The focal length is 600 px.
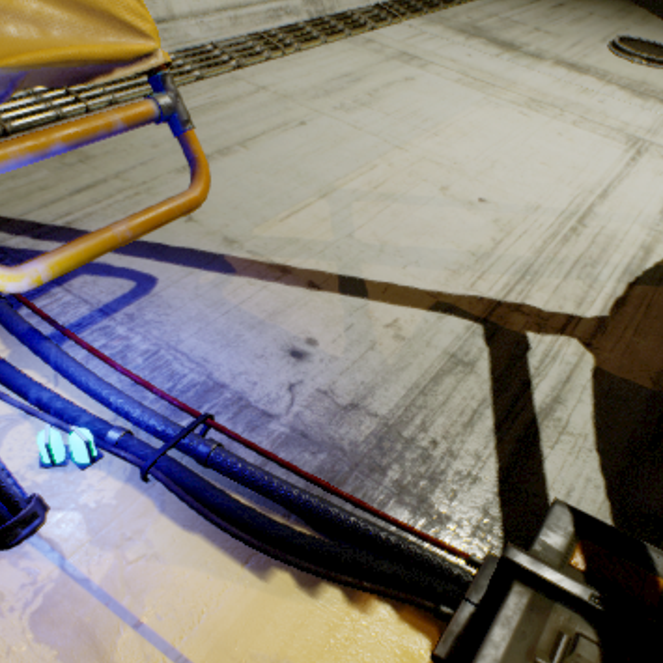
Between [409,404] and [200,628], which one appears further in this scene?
[409,404]

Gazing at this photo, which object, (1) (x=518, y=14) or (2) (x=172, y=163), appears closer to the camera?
(2) (x=172, y=163)

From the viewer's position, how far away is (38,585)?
5.36ft

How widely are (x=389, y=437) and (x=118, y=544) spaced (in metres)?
1.00

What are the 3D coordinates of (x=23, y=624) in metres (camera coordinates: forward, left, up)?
(1.55, 0.83, -0.79)

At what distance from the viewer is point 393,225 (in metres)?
3.45

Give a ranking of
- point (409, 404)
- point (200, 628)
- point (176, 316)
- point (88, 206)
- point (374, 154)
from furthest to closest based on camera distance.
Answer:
1. point (374, 154)
2. point (88, 206)
3. point (176, 316)
4. point (409, 404)
5. point (200, 628)

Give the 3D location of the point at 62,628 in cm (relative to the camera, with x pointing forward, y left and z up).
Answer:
(155, 72, -81)

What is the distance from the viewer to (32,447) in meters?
1.99

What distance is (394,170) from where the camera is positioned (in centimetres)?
398

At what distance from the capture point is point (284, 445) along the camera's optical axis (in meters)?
2.13

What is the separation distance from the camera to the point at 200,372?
7.74 feet

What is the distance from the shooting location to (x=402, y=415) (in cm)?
232

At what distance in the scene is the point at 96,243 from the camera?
2.20 metres

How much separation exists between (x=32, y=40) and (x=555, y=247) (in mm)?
2711

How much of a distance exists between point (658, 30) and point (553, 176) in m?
5.74

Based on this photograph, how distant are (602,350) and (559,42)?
5595mm

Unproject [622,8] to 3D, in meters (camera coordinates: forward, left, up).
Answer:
(9.13, -4.24, 4.62)

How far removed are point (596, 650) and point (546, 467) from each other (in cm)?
93

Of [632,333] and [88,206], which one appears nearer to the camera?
[632,333]

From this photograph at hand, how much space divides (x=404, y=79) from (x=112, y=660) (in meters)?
5.03

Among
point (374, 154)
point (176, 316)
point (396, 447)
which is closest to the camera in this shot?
point (396, 447)

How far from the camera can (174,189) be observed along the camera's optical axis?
3.42 metres
